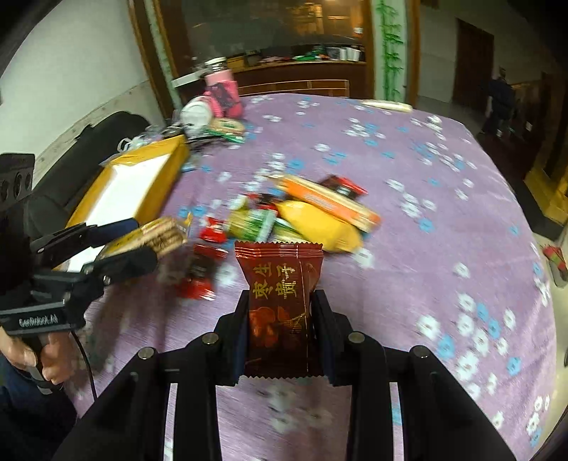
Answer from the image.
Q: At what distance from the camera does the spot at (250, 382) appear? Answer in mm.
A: roughly 149 mm
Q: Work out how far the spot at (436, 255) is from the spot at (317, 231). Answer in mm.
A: roughly 141 mm
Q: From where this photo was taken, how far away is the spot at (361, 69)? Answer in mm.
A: roughly 816 mm
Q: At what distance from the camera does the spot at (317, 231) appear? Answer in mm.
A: roughly 189 mm
